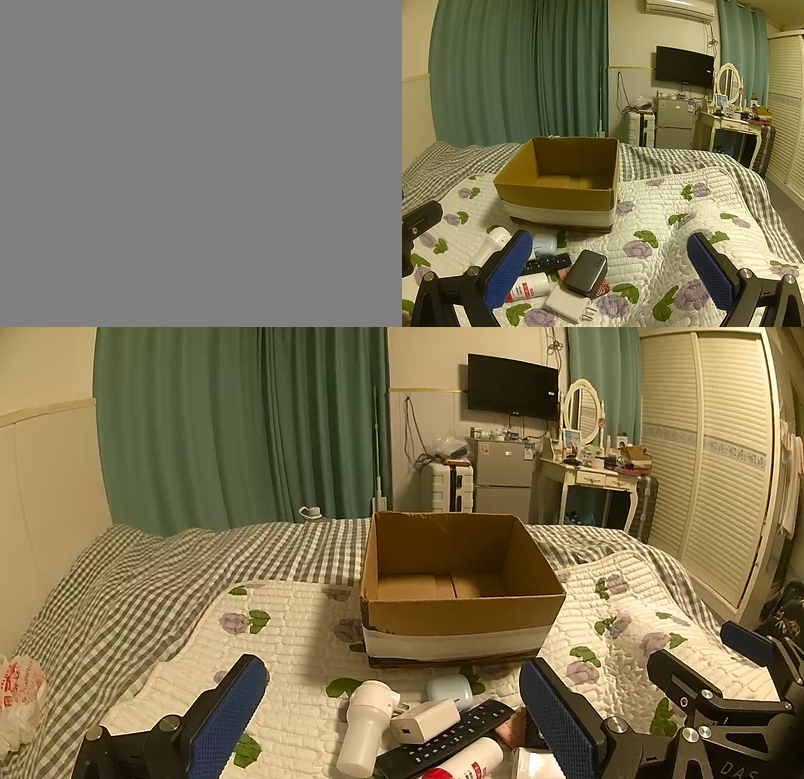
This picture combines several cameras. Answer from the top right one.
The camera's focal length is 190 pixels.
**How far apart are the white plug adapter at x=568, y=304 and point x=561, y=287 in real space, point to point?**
Looks like 2.8 centimetres.

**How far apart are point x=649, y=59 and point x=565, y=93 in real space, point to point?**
Looks like 109.7 centimetres.

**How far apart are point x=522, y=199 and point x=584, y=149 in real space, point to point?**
Looks like 20.0 centimetres.

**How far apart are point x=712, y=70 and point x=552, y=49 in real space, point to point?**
Looks like 198.2 centimetres.

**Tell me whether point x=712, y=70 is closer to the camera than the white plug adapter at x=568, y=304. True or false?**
False

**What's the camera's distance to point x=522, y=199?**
About 29.4 centimetres from the camera.

